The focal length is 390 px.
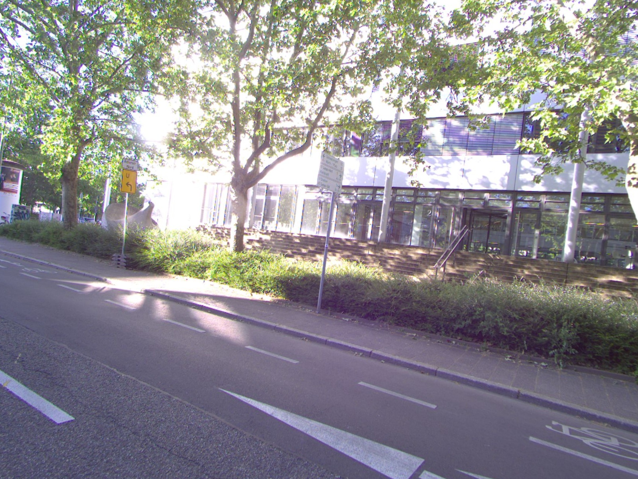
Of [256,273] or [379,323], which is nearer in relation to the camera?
[379,323]

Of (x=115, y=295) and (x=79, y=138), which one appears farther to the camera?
(x=79, y=138)

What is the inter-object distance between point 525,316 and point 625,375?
172cm

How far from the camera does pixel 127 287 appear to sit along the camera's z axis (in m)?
10.2

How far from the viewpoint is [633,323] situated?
654 cm

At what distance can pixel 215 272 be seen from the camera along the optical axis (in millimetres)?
11453

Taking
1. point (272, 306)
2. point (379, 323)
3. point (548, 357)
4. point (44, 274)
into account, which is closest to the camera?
point (548, 357)

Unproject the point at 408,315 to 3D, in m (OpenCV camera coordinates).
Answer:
(1.92, 1.56, 8.38)

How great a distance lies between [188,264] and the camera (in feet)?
39.2

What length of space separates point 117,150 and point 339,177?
1628 centimetres

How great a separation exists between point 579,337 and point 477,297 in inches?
78.7

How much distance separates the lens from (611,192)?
56.2ft

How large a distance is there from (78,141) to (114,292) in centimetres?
1093

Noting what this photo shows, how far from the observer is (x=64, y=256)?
15018 millimetres

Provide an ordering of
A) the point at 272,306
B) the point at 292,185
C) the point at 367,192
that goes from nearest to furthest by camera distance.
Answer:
the point at 272,306 → the point at 292,185 → the point at 367,192

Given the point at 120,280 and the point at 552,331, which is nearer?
the point at 552,331

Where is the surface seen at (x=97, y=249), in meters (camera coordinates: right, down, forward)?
(-8.18, 0.36, 14.54)

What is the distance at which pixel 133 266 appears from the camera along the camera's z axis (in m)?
13.1

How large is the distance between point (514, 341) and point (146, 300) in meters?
7.69

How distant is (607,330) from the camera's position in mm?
6586

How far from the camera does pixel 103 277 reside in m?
11.0

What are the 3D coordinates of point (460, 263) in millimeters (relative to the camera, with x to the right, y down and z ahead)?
(5530, 906, 15315)

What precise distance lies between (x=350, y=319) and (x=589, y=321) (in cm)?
452
